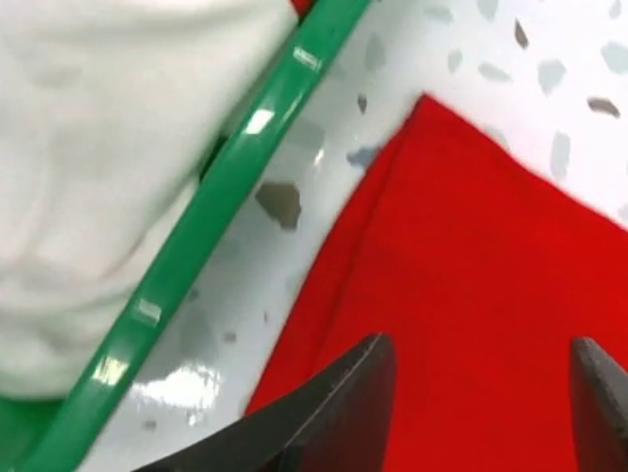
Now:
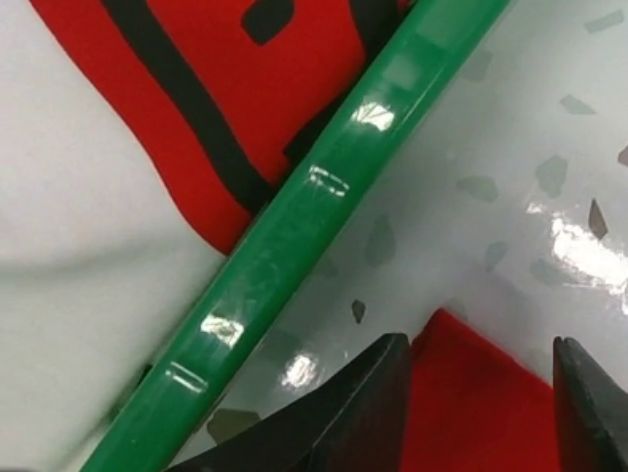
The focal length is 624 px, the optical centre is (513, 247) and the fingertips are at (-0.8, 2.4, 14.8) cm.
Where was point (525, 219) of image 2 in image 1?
[472, 33]
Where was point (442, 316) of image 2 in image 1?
[425, 100]
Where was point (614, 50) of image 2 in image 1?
out of view
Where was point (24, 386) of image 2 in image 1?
[146, 130]
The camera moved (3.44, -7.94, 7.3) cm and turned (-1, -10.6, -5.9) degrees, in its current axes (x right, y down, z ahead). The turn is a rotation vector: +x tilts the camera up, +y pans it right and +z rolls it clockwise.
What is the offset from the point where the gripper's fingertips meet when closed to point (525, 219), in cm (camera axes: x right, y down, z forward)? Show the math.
In image 1: (472, 33)
Lens distortion: small
Without the rotation = (472, 33) rotated by (1, 10.6, 5.9) degrees = (611, 22)
Parallax in y = 22 - 219 = -197 px
Pixels from centre = 22 - 247 = -225 px
Depth = (focal length * move down - pixels from centre * move ahead) / parallax = (624 * (-7.94) - (-225) * 7.3) / (-197) = (-4954.56 - (-1642.5)) / (-197) = -3312.06 / (-197) = 16.8 cm
Right of the camera = (x - centre x) * depth / focal length = (525 - 513) * 16.8 / 624 = 0.3 cm
Down from the camera = (y - centre y) * depth / focal length = (219 - 247) * 16.8 / 624 = -0.8 cm
From the fingertips = (right, down, depth) - fingertips = (0.3, -0.8, 16.8) - (-0.8, 2.4, 14.8) = (1.1, -3.2, 2.0) cm
Between the fingers? no
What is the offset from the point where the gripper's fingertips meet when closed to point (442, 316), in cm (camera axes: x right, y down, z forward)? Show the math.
In image 1: (425, 100)
Lens distortion: small
Without the rotation = (425, 100) rotated by (1, 10.6, 5.9) degrees = (557, 87)
Parallax in y = 87 - 316 = -229 px
Pixels from centre = 87 - 247 = -160 px
Depth = (focal length * move down - pixels from centre * move ahead) / parallax = (624 * (-7.94) - (-160) * 7.3) / (-229) = (-4954.56 - (-1168)) / (-229) = -3786.56 / (-229) = 16.5 cm
Right of the camera = (x - centre x) * depth / focal length = (442 - 513) * 16.5 / 624 = -1.9 cm
Down from the camera = (y - centre y) * depth / focal length = (316 - 247) * 16.5 / 624 = 1.8 cm
From the fingertips = (right, down, depth) - fingertips = (-1.9, 1.8, 16.5) - (-0.8, 2.4, 14.8) = (-1.1, -0.6, 1.7) cm
Between the fingers? no
